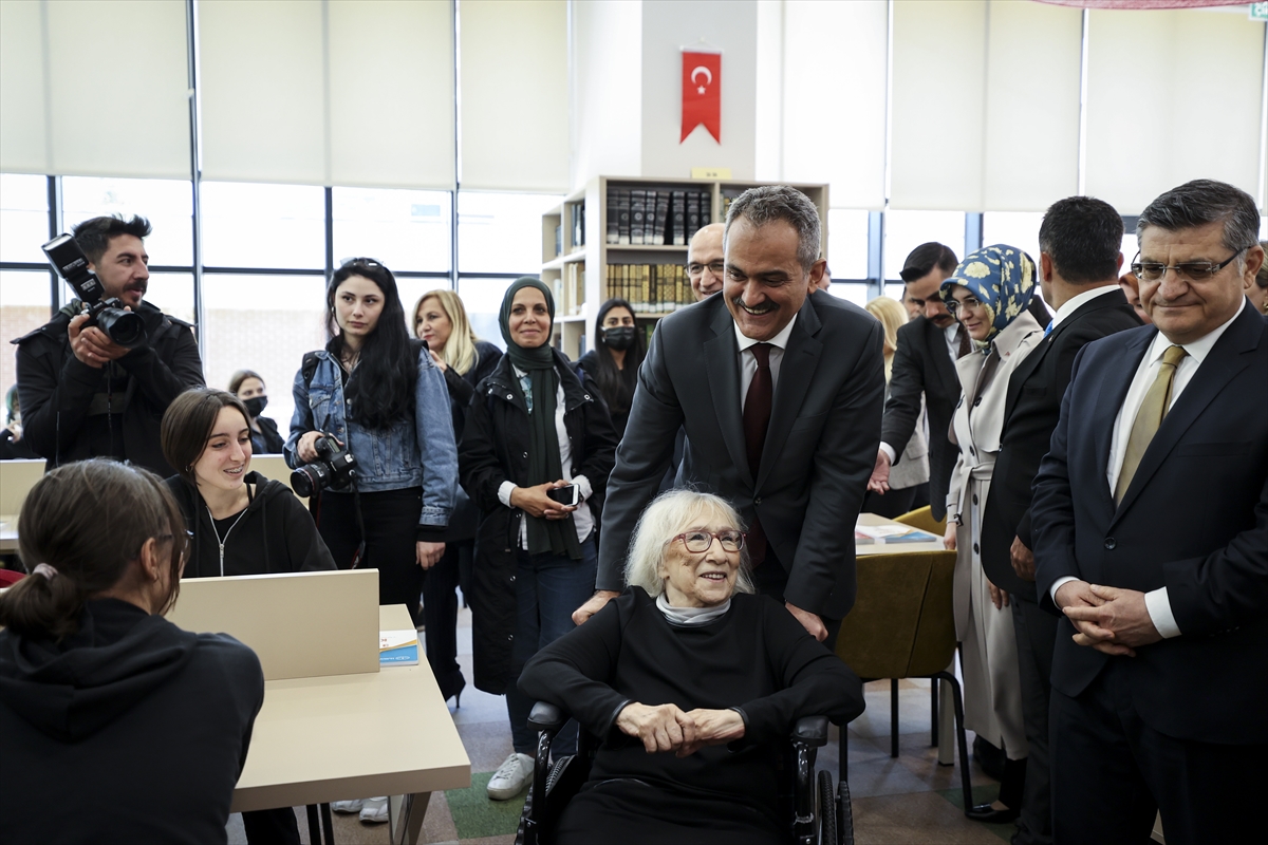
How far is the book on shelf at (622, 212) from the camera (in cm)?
586.3
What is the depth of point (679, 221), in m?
5.90
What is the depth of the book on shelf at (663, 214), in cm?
591.4
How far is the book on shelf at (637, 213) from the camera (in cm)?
588.3
